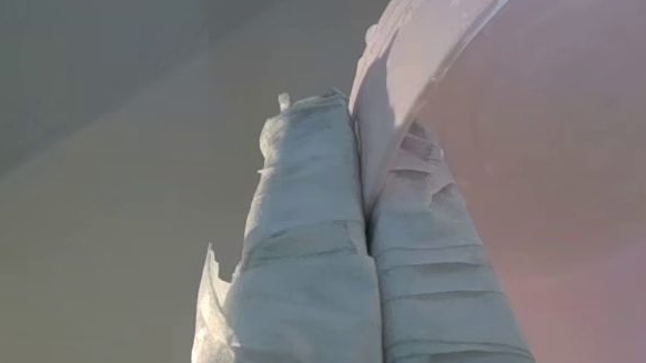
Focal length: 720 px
how far away is point (20, 223) from the camera in this shot
Answer in a sentence. -> Relative to the camera, point (20, 223) sits at a depth of 478 mm.
Quick one: depth of point (58, 179)? Tell me briefly. -> Looking through the camera, point (58, 179) is about 478 mm away.
Tell me how far into the scene point (145, 315) sits, measured from the camera. Tell me briefly. -> The camera's distance to point (145, 315) comes out to 488 mm.
Can you tell me which is farther away, point (349, 43) or point (638, 78)? Answer in a sentence. -> Comparing how far point (349, 43) and point (638, 78) are from the camera, the farther is point (349, 43).
Point (42, 100): less than 200 mm from camera? -> No
Work out how far point (222, 177) is from the camera's viewpoint. Tell me briefly. -> The distance from the camera to point (222, 177) is 487 mm.
